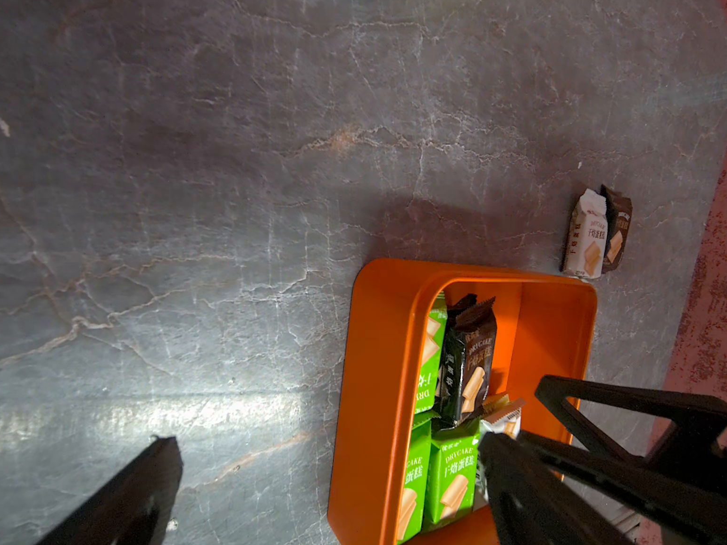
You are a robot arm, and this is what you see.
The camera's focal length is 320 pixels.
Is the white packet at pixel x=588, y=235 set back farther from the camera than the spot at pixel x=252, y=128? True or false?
True.
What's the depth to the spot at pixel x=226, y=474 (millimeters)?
169 millimeters.
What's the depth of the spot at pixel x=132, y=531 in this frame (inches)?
2.8 inches.
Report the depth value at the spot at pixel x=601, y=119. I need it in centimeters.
34.9 centimeters.
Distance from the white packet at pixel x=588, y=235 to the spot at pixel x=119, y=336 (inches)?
15.5 inches.
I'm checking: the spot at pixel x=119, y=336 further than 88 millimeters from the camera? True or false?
True.
